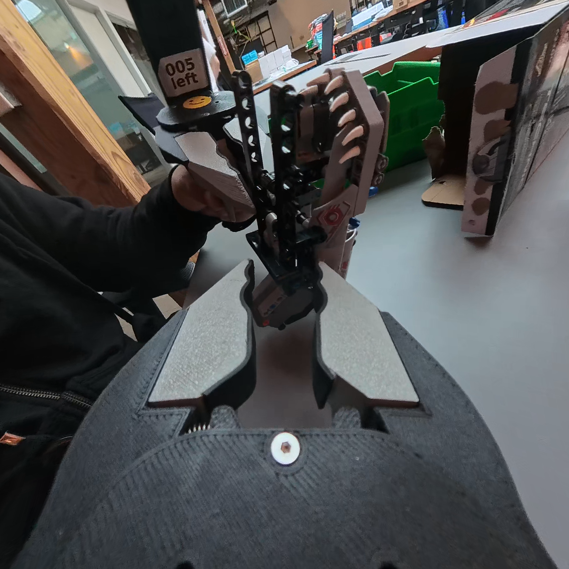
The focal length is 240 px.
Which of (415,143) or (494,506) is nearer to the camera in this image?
(494,506)

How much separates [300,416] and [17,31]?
3.753 ft

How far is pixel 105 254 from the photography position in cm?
35.5

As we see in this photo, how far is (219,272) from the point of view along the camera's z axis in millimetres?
348

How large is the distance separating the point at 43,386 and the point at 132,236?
0.204 metres

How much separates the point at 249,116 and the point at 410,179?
0.310 meters

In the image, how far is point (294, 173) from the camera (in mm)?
102

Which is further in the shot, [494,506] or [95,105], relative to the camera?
[95,105]

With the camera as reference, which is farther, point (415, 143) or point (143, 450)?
point (415, 143)

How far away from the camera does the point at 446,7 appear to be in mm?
2311

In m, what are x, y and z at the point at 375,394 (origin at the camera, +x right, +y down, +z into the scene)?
(0.024, 0.030, 0.064)

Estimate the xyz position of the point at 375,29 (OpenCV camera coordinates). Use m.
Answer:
(1.219, -3.418, 3.203)

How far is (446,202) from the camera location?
0.272 meters

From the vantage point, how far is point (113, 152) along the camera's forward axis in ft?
2.732

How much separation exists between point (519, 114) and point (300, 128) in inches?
6.66

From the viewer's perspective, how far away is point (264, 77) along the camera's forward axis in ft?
10.254

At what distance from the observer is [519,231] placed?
218 mm

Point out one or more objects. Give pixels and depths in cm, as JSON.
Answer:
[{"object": "toothed panels", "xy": [348, 148], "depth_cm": 10.5}, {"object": "dark set box", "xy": [523, 123], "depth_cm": 17.6}, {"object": "green bin", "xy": [412, 101], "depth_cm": 31.1}]
